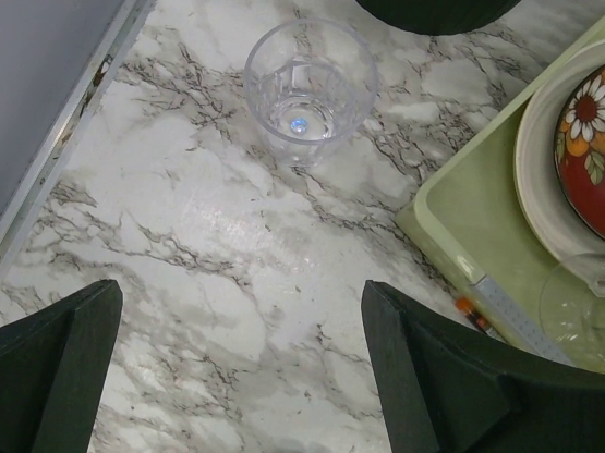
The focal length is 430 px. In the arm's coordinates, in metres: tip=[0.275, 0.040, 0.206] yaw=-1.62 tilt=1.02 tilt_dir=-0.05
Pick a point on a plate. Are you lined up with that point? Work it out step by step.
Plate: pixel (567, 237)
Spot straight below the gripper: (253, 297)
Gap right in the image ≈ 0.242 m
Gap up in the image ≈ 0.043 m
Image right, in the arm's axes = (cos(yaw), sin(yaw)) = (cos(-1.62), sin(-1.62)) = (-0.049, -0.999)
Image up, in the arm's axes = (-sin(yaw), cos(yaw)) = (0.999, -0.049)
Move = gap right · image right + gap up · image up = 0.242 · (-0.049, -0.999) + 0.043 · (0.999, -0.049) = (0.031, -0.244) m
Goal = tip + move = (0.275, 0.040) + (0.031, -0.244) = (0.306, -0.204) m
Distance to move = √(0.031² + (-0.244)²) = 0.246 m
Lined up (within 0.02 m)? 0.246 ≥ 0.02, so no
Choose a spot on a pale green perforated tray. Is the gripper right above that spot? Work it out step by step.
Pale green perforated tray: pixel (463, 218)
Spot straight below the gripper: (253, 297)
Gap right in the image ≈ 0.171 m
Gap up in the image ≈ 0.062 m
Image right, in the arm's axes = (cos(yaw), sin(yaw)) = (cos(-1.62), sin(-1.62)) = (-0.049, -0.999)
Image up, in the arm's axes = (-sin(yaw), cos(yaw)) = (0.999, -0.049)
Move = gap right · image right + gap up · image up = 0.171 · (-0.049, -0.999) + 0.062 · (0.999, -0.049) = (0.054, -0.174) m
Goal = tip + move = (0.275, 0.040) + (0.054, -0.174) = (0.329, -0.134) m
Distance to move = √(0.054² + (-0.174)²) = 0.182 m
Lined up (within 0.02 m)? 0.182 ≥ 0.02, so no
